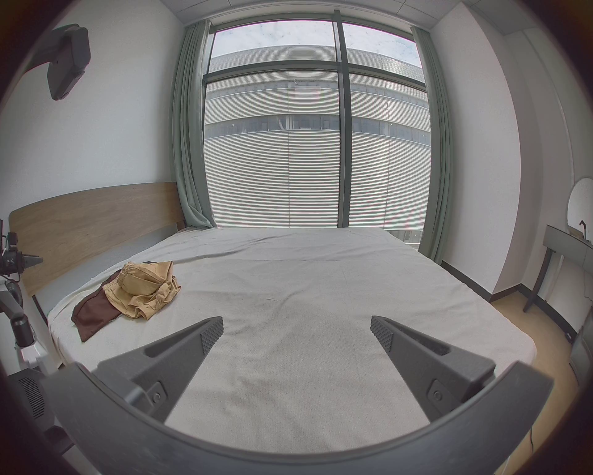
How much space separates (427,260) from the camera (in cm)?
74.9

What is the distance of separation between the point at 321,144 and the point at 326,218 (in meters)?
0.712

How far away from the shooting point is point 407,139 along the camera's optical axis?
1.203 meters

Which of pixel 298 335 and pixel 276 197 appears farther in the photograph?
pixel 276 197

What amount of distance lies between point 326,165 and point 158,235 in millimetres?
1632

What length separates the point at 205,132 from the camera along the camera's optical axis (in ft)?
4.184

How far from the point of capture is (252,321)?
0.423m

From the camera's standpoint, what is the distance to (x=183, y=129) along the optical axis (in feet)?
3.644

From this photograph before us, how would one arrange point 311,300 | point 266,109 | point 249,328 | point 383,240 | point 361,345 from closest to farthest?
point 361,345
point 249,328
point 311,300
point 383,240
point 266,109

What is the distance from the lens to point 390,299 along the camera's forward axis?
0.482m

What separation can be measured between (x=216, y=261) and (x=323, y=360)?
0.691 metres

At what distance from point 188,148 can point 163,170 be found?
0.316m

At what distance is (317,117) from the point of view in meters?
1.281

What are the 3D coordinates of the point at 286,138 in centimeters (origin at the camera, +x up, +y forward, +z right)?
(91.3, 133.1, -8.8)

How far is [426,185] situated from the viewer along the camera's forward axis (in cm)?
131.1

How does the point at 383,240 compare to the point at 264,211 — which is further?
the point at 264,211

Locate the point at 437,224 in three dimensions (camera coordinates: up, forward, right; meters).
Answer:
(0.129, 1.283, 1.420)

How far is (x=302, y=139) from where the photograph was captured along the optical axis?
1.340 metres

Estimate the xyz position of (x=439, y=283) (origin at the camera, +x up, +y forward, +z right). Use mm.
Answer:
(-197, 531, 614)

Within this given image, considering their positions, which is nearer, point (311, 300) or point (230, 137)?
point (311, 300)

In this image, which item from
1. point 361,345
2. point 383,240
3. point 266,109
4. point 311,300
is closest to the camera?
point 361,345

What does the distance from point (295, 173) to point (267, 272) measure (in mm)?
1061

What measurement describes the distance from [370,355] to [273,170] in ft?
4.854
